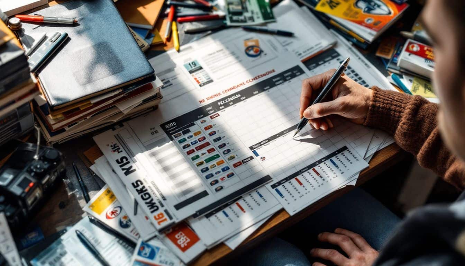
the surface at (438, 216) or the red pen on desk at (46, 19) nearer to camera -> The surface at (438, 216)
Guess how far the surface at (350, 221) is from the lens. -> 1.40 m
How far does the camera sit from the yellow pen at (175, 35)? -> 1.45 m
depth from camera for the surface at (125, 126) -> 1.31 m
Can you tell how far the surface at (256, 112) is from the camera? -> 1.35 m
